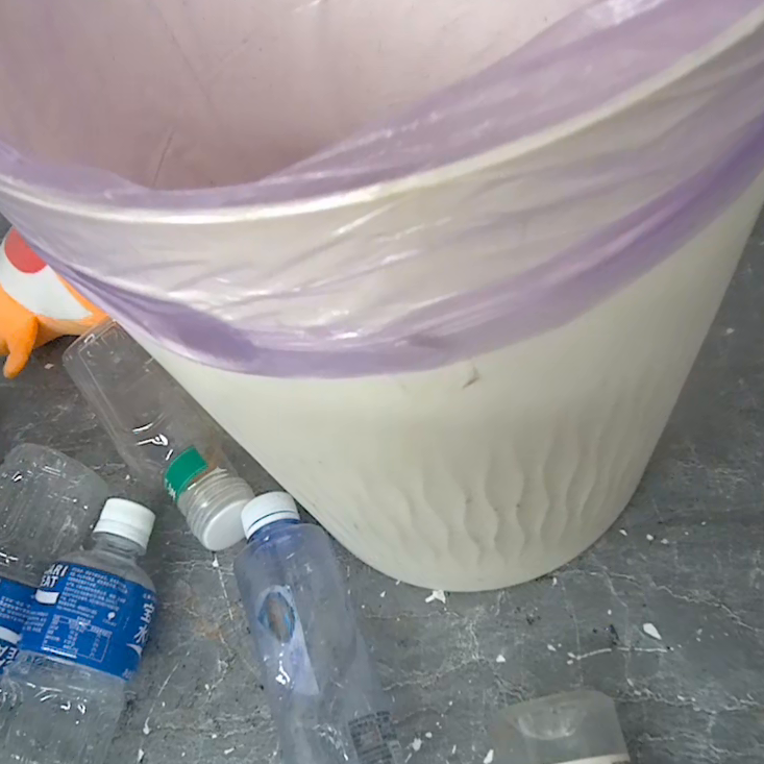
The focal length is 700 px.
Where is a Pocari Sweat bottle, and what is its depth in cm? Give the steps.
Location: (59, 698)
Edge pixels: (20, 641), (128, 684)
Apparent span = √((128 − 20)² + (684 − 641)²) = 116 px
Physical span ≈ 5.9 cm
Distance from the camera = focal length × physical span / apparent span = 700 × 5.9 / 116 = 35.6 cm
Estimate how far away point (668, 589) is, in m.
0.363
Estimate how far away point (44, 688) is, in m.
0.357
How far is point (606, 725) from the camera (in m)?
0.300
